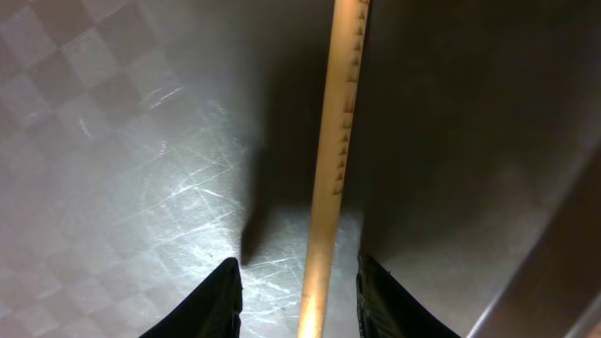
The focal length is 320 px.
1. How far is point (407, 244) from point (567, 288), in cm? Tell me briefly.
Around 5.4 cm.
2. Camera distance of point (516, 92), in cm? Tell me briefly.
Depth: 8.5 cm.
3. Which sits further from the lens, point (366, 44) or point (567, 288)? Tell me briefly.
Point (567, 288) is further.
